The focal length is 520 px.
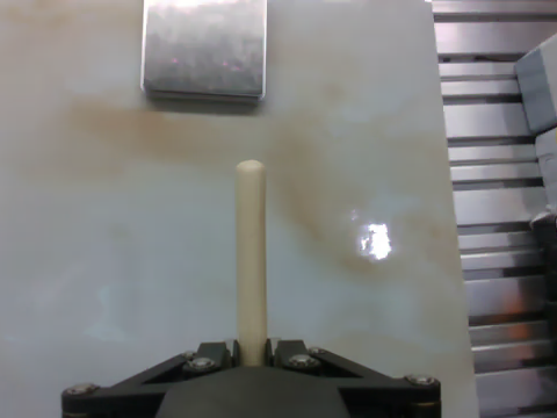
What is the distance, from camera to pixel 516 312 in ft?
1.554

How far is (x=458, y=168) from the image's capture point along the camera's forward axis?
48.1cm

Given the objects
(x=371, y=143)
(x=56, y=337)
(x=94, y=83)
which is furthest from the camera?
(x=371, y=143)

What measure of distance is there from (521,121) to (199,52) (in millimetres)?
302

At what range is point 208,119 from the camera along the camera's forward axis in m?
0.447

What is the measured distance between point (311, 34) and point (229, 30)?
0.077 metres

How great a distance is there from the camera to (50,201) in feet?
1.373

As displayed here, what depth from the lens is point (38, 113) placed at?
42.5 cm

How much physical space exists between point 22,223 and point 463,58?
0.416 m

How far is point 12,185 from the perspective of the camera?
415mm

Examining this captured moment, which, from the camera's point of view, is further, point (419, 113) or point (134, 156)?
point (419, 113)

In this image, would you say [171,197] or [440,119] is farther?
[440,119]

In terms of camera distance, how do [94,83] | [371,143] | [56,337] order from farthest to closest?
[371,143] > [94,83] > [56,337]

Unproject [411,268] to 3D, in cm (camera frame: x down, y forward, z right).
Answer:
(5.2, 46.0, 11.5)

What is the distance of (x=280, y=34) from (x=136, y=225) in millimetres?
210

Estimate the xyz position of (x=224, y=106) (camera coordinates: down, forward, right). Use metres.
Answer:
(-0.089, 0.450, -0.047)

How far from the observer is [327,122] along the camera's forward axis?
1.520 feet

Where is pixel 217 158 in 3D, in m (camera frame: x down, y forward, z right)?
(-0.043, 0.444, -0.052)

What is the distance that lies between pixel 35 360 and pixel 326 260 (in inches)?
9.63

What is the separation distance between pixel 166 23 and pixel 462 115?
0.276 metres

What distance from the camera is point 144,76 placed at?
0.426m

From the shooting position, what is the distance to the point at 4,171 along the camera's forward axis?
41.6 cm
